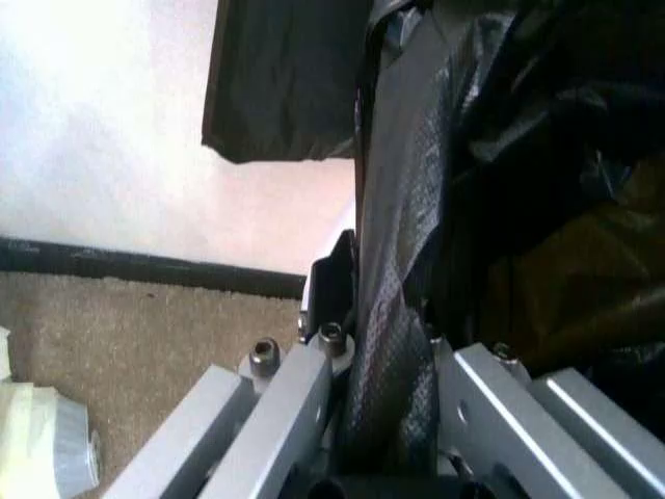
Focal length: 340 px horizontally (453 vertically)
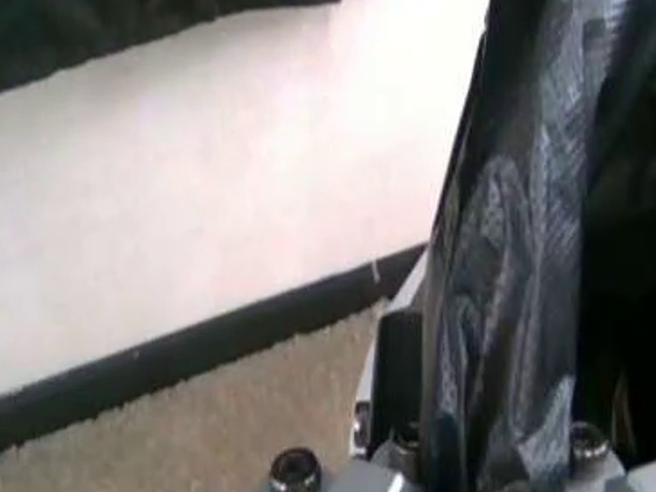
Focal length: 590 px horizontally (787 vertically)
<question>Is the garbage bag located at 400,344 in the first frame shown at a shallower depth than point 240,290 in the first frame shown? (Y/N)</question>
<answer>Y</answer>
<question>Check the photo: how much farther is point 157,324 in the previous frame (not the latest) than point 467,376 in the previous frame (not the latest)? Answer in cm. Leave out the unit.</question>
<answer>41.7</answer>
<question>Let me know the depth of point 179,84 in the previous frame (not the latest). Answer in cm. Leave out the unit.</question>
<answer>30.4</answer>
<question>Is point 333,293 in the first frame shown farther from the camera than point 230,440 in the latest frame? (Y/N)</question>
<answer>N</answer>
